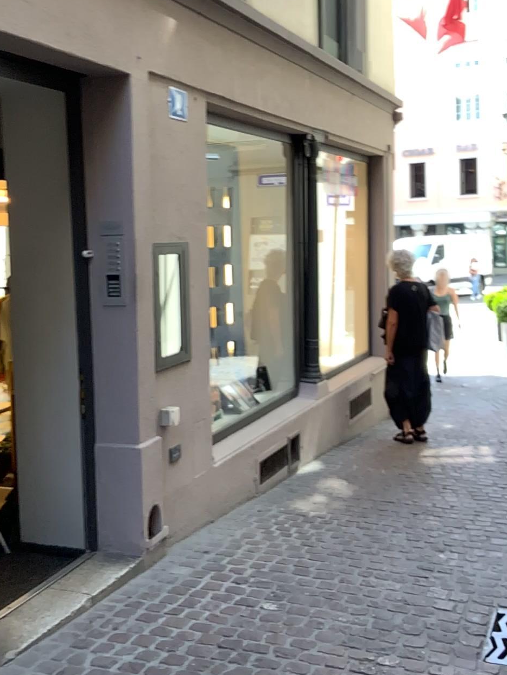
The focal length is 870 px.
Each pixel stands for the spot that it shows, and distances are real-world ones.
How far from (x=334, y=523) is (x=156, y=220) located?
1948 millimetres

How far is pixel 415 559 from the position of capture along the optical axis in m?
4.36

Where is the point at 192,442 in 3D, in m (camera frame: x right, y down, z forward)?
(-0.33, 0.56, 4.75)

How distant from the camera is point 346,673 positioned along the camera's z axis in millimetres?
3183

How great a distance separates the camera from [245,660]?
3.27 meters

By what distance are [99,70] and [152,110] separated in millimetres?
465

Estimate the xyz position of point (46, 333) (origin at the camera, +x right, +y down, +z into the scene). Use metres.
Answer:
(-1.05, -0.02, 4.43)

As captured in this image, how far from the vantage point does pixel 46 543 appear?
4.55 metres

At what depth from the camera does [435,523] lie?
4922 mm

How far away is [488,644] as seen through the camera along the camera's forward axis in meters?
3.43

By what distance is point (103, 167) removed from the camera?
4097mm

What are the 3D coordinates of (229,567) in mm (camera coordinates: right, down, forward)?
(-114, 1085, 4195)

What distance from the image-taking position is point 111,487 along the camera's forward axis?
4236 millimetres

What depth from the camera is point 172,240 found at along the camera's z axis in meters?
4.55

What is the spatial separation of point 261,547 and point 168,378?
0.98 meters
